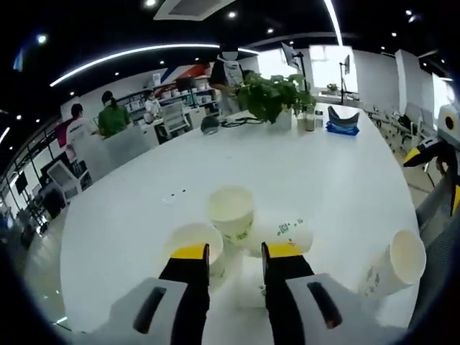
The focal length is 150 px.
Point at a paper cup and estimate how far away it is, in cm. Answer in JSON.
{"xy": [231, 205], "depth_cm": 20.8}
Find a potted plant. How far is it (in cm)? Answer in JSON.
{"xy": [270, 98], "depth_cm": 58.1}
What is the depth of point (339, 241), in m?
0.189
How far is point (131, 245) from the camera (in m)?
0.248
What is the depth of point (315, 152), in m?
0.465
